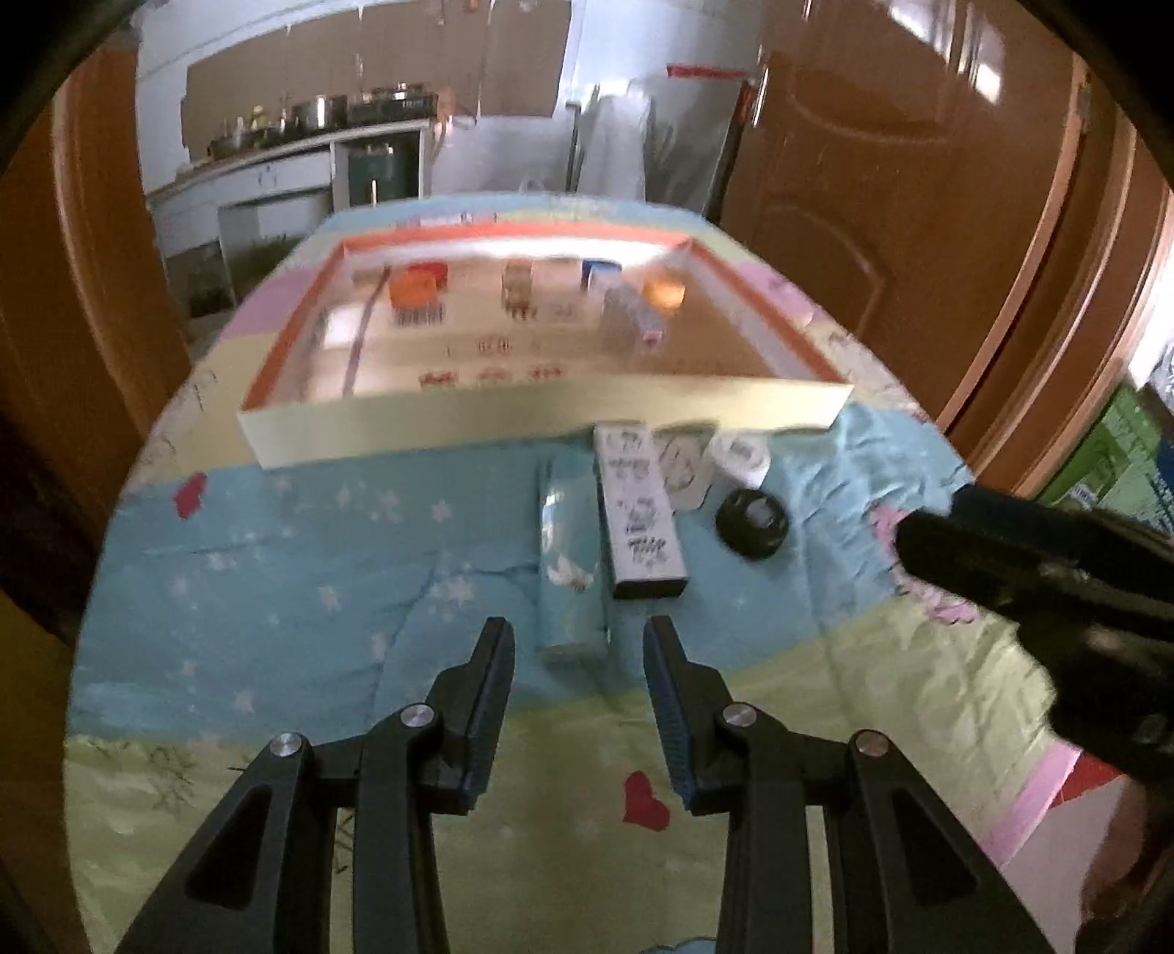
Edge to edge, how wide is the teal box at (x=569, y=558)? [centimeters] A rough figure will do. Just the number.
2
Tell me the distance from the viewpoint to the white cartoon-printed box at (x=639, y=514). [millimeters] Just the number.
163
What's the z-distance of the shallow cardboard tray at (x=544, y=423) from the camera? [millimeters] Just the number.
186
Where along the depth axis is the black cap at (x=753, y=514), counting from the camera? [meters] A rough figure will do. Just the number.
0.17
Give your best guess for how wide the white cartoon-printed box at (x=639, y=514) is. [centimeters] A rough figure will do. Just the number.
3
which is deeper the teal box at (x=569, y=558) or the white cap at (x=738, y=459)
white cap
